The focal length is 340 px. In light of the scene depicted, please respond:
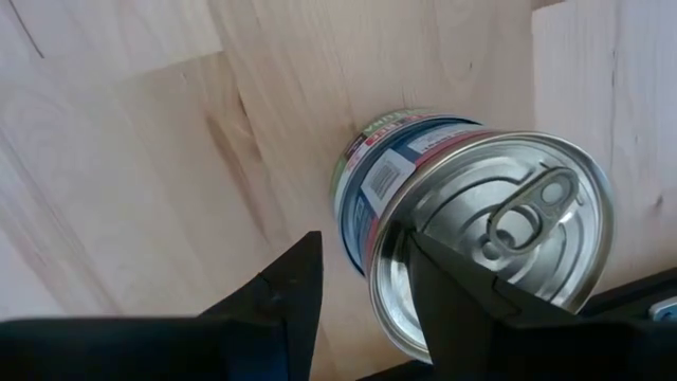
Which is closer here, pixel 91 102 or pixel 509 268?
pixel 509 268

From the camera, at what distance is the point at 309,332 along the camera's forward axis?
81mm

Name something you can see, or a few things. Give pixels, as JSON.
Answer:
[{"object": "ring-pull tin", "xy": [477, 229]}]

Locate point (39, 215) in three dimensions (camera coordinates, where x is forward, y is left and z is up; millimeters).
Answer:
(145, 126, -10)

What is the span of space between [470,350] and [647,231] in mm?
214

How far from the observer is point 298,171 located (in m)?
0.159

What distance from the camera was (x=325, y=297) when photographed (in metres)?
0.187

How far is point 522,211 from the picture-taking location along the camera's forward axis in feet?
0.345

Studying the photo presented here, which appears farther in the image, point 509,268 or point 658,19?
point 658,19

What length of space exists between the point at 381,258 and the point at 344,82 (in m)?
0.082

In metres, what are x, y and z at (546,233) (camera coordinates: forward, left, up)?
(0.107, -0.065, -0.013)

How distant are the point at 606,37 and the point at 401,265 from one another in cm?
15.4

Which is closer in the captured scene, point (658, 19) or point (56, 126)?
point (56, 126)

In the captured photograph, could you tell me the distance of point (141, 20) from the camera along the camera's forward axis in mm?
127

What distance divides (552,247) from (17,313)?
0.748 ft

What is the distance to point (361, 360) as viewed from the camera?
0.208 meters

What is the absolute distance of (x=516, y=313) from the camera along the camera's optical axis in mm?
59

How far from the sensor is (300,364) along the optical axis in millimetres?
73
